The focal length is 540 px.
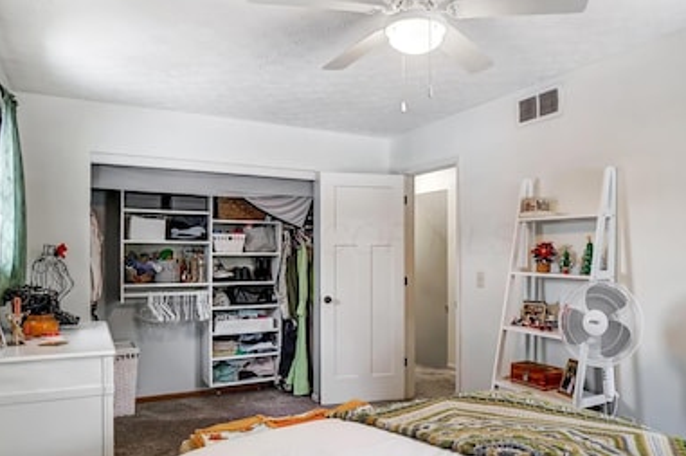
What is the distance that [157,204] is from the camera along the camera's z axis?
15.9 feet

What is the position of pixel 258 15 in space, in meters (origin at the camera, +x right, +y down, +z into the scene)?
(-0.36, -0.95, 2.47)

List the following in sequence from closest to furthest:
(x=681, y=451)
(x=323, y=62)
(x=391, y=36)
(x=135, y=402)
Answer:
(x=681, y=451)
(x=391, y=36)
(x=323, y=62)
(x=135, y=402)

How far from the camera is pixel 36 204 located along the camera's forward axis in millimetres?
3866

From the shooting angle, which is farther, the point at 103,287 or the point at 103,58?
the point at 103,287

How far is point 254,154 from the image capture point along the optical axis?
4.48m

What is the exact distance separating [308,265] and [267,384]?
122 cm

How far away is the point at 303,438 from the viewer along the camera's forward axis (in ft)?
5.38

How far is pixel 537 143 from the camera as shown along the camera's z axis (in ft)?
11.0

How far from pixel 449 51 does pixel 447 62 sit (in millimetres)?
869

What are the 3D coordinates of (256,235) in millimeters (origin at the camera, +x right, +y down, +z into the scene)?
(-793, 70, 5207)

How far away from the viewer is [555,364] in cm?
321

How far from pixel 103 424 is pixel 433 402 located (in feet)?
4.98

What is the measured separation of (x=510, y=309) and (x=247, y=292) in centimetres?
268

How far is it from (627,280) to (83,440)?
2.74 meters

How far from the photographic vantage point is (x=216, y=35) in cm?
272

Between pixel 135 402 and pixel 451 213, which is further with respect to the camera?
pixel 451 213

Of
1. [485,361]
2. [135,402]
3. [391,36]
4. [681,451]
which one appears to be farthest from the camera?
[135,402]

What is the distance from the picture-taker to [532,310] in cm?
316

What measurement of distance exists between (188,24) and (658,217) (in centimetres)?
247

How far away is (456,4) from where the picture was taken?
1836 millimetres

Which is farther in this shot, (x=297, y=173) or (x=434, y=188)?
(x=434, y=188)

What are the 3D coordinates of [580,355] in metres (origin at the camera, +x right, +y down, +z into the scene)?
(1.17, 0.63, 2.52)
